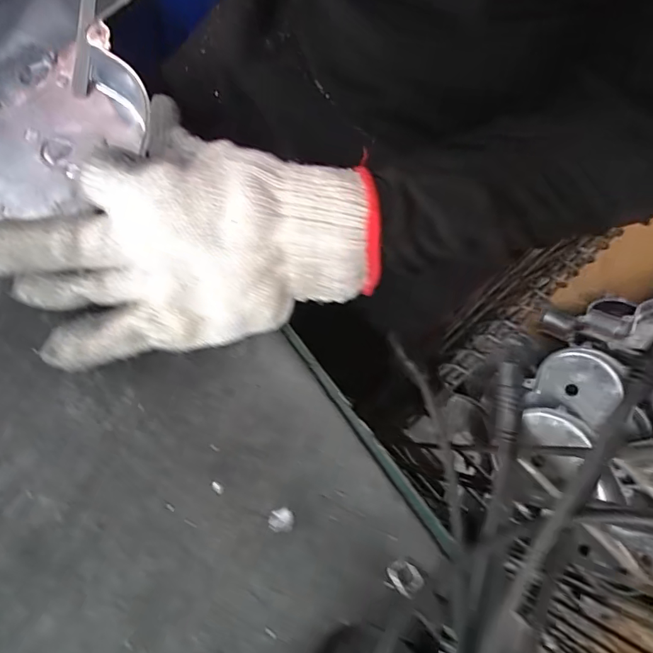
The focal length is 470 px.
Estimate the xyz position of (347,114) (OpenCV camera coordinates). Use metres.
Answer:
(0.017, -0.184, 0.405)

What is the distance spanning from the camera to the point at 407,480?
0.798 ft

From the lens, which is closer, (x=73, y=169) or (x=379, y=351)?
(x=73, y=169)

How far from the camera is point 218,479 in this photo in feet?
0.760

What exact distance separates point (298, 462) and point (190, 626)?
8.6cm

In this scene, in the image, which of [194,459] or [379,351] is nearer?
[194,459]

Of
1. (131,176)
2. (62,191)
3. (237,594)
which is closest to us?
(131,176)

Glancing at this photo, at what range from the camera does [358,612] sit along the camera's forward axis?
0.725ft

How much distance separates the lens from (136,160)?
201 mm

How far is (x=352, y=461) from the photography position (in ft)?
0.788

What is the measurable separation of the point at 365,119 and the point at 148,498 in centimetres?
32.3

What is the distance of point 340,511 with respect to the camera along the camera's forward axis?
0.233 metres

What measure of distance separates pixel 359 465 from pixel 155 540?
104 millimetres

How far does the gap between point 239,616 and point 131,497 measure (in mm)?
74

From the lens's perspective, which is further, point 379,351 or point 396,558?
point 379,351

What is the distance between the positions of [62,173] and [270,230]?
0.149 m

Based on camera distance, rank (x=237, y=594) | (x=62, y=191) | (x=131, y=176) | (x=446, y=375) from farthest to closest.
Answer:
(x=446, y=375) → (x=62, y=191) → (x=237, y=594) → (x=131, y=176)

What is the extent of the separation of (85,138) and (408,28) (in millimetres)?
201

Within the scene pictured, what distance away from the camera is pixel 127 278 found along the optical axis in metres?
0.219

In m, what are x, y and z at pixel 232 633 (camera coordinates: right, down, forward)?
(-0.043, 0.137, 0.215)

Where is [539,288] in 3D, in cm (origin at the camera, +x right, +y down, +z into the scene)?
(23.1, -4.3, 55.1)

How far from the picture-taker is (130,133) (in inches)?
10.66

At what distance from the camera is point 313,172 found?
22.2 cm
